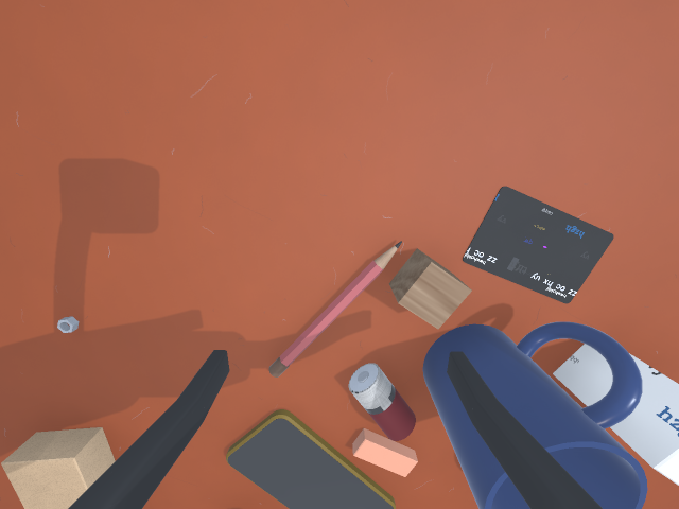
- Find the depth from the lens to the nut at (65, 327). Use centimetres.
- 20.3cm
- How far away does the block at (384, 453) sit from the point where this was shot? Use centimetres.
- 22.7cm
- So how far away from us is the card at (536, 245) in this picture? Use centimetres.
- 19.3cm
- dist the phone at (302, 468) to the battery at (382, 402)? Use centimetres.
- 10.0cm
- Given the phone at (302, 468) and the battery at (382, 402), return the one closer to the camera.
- The battery
